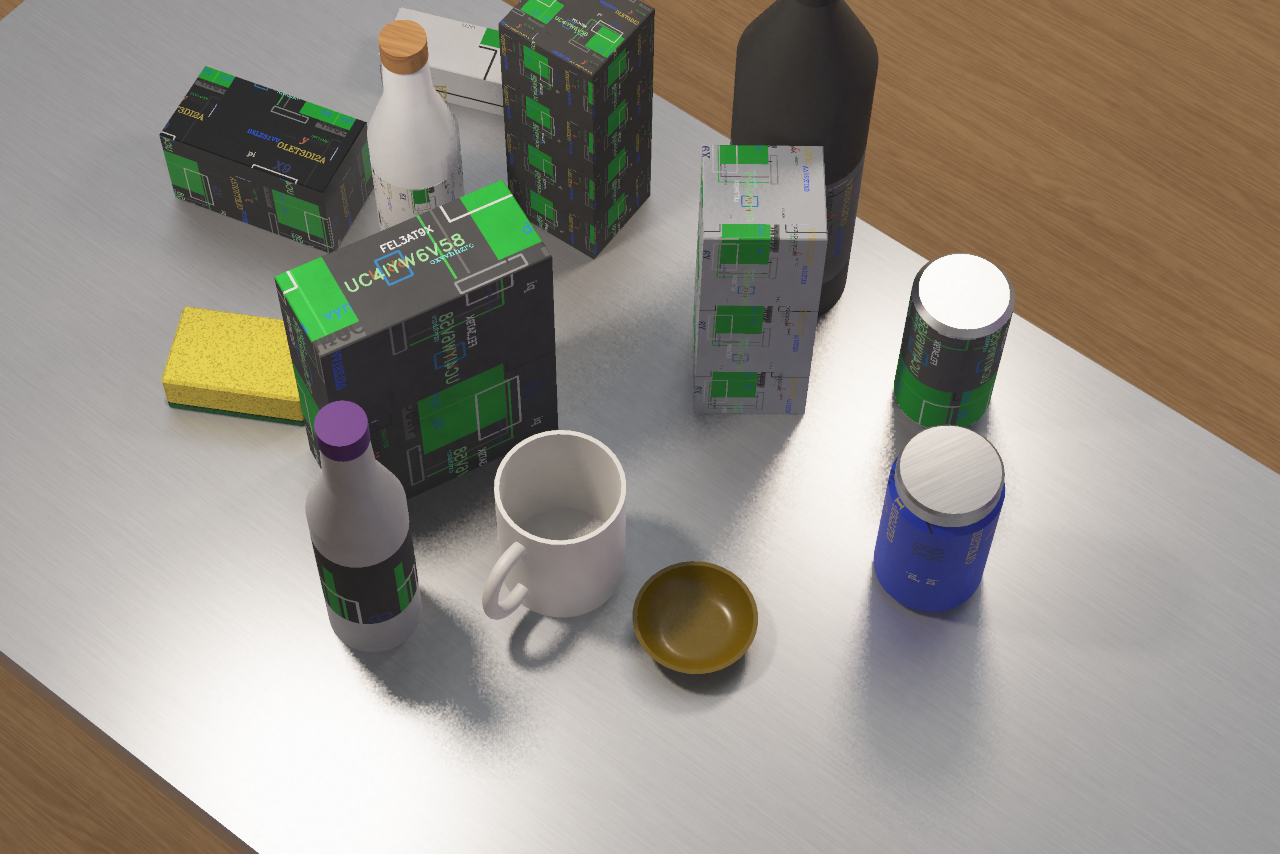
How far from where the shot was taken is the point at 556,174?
163.3cm

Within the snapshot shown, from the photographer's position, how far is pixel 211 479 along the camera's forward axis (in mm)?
1593

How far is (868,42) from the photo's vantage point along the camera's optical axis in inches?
58.02

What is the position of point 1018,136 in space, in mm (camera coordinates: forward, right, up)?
(2908, 458, 351)

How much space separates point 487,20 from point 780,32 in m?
0.412

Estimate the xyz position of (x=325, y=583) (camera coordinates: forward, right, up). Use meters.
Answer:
(1.472, -0.193, -0.096)

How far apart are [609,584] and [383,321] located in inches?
9.46

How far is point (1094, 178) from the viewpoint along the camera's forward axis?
287.7 cm

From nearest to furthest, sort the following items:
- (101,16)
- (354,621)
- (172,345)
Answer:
1. (354,621)
2. (172,345)
3. (101,16)

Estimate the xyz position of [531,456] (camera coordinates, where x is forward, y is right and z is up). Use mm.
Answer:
(1513, -68, -19)

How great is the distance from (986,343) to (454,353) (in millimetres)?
338

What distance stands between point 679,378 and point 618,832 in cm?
33.1

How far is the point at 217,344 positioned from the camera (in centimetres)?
160.7

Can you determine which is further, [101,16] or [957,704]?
[101,16]

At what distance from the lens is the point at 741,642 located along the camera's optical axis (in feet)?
4.992

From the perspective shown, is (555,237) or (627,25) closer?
(627,25)

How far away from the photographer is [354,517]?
139.5 cm

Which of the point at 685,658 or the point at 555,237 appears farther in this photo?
the point at 555,237

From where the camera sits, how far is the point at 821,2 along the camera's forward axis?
1421mm

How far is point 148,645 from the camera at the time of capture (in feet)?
5.018

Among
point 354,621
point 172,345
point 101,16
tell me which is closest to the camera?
point 354,621

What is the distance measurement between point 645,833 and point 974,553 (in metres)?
0.266

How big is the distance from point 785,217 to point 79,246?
1.753 ft
